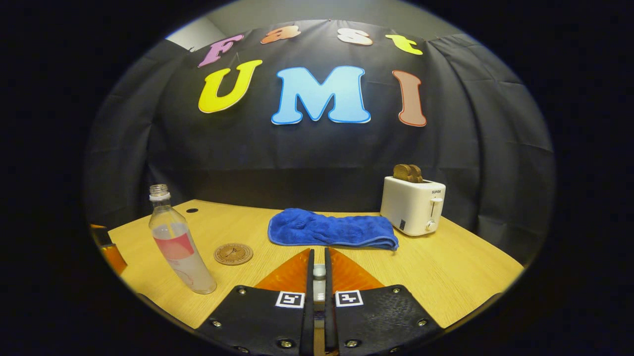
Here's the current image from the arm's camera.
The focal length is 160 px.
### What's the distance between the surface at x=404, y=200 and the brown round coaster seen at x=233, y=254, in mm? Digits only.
451

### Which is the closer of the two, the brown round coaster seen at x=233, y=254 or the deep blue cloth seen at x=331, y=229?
brown round coaster

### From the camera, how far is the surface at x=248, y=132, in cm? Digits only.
53.0

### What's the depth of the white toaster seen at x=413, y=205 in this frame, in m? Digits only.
0.344

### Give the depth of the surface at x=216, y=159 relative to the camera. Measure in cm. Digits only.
55.4

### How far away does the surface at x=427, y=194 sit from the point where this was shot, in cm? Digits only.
32.1

